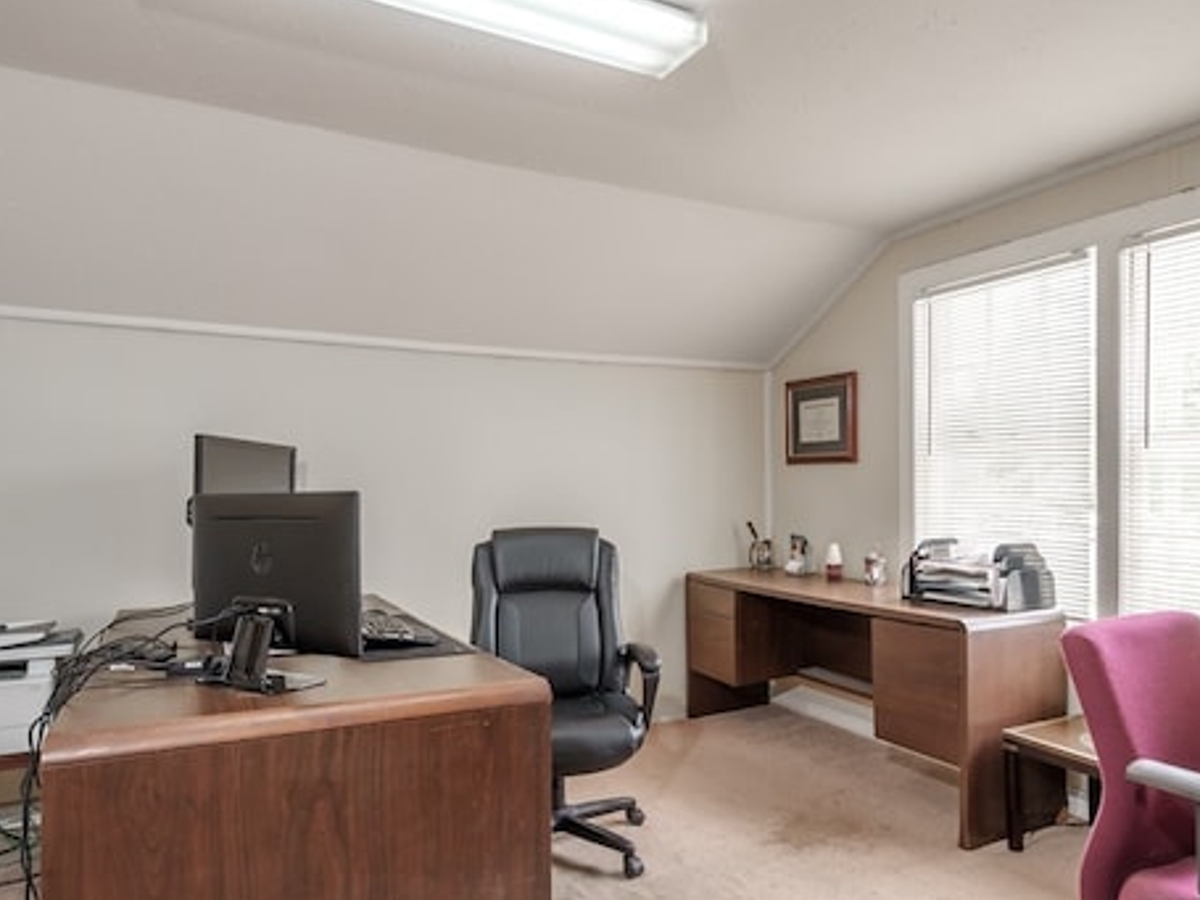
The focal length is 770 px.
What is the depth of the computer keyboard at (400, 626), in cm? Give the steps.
Endpoints: (361, 632), (437, 636)
Real span ≈ 21.3 cm
Span in pixels = √((437 − 361)² + (636 − 632)²) = 76 px
Depth = focal length × real span ÷ span in pixels = 770 × 21.3 ÷ 76 = 215.8 cm
